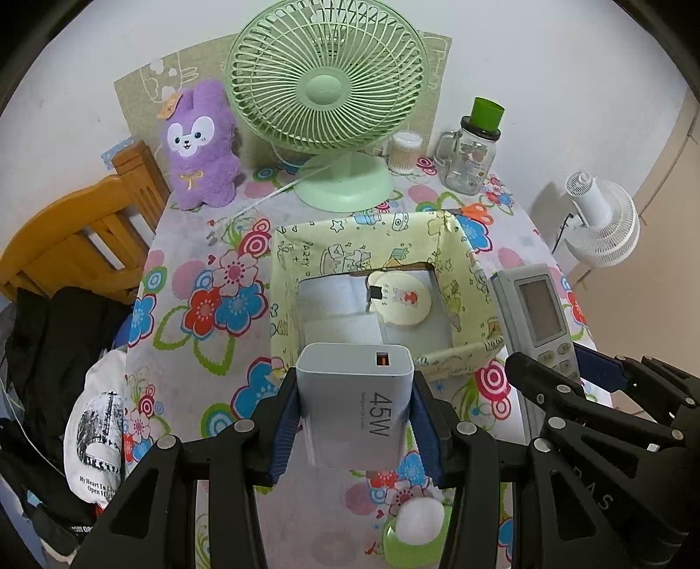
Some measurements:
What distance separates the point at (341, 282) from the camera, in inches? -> ~12.9 inches
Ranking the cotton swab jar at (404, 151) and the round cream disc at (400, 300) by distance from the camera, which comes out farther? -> The cotton swab jar
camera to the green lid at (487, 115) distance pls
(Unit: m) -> ~0.305 meters
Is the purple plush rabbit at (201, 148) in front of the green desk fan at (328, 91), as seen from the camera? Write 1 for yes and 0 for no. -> 0
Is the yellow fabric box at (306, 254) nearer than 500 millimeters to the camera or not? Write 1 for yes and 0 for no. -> 1
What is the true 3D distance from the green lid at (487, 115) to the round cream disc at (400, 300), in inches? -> ~13.1 inches
